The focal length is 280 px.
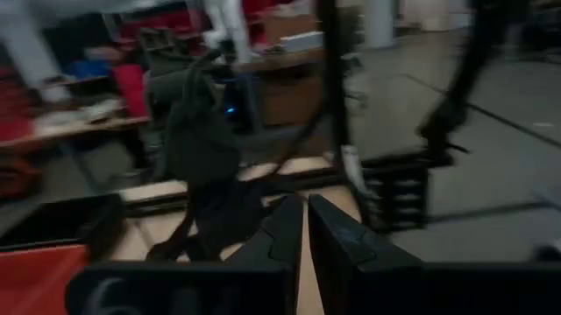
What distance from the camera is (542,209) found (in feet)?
5.71

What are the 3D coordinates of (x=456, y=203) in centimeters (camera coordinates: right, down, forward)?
(118.2, 29.3, 191.7)

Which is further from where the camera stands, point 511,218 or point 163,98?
point 511,218

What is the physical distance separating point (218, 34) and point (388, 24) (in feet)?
12.04

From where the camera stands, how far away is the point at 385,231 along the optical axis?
0.61m

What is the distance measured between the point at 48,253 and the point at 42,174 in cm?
431.0

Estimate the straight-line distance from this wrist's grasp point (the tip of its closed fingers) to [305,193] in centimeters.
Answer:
66.7

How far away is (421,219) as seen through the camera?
78.8 cm

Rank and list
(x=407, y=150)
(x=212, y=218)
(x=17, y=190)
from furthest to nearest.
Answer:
(x=17, y=190), (x=407, y=150), (x=212, y=218)

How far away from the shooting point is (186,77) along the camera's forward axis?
0.31 meters

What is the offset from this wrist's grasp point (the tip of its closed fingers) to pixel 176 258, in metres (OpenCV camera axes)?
(-0.127, 0.090, 0.203)

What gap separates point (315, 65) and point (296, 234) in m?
2.84

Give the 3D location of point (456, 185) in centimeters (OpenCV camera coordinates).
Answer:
(129.2, 18.3, 209.6)

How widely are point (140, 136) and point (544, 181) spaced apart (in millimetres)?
3680

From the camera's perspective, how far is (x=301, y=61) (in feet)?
7.98

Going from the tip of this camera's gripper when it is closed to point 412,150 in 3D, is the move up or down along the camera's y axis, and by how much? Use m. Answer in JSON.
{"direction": "up", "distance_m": 0.047}

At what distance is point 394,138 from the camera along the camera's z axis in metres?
2.89

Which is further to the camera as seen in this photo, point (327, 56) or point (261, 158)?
point (261, 158)

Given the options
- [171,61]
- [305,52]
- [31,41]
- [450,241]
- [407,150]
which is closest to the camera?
[171,61]

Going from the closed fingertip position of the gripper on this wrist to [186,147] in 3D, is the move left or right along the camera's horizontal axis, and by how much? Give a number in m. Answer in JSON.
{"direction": "left", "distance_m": 0.095}

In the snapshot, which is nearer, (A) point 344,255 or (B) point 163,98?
(A) point 344,255

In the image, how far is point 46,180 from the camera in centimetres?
354.7

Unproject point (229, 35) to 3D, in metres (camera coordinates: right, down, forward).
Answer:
(-0.424, -0.996, 2.247)

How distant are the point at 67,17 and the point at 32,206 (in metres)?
2.79

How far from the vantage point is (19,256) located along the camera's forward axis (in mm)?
367

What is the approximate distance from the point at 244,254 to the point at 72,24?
537.0 centimetres

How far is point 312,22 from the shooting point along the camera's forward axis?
293.6 centimetres
